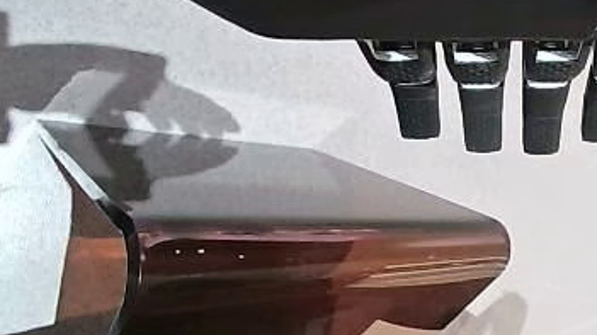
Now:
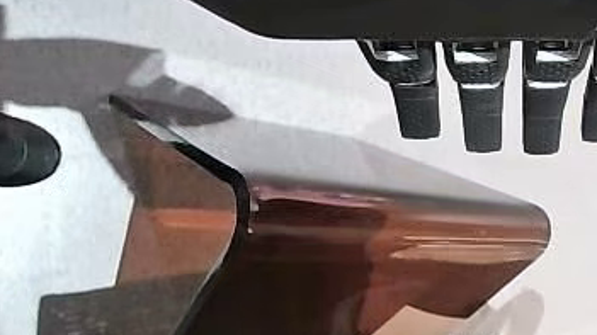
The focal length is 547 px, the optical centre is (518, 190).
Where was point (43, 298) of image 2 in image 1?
out of view
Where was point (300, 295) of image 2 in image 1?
out of view
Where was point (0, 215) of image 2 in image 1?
out of view
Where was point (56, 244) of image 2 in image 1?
out of view
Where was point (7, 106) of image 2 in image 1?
out of view
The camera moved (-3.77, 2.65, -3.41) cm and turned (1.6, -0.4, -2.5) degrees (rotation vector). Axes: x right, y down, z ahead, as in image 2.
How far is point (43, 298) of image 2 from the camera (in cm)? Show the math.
Match in image 1: out of view, so can't triangulate
Depth ≈ 53.7 cm
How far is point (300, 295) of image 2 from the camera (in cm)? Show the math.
Match in image 1: out of view, so can't triangulate
Depth ≈ 39.2 cm
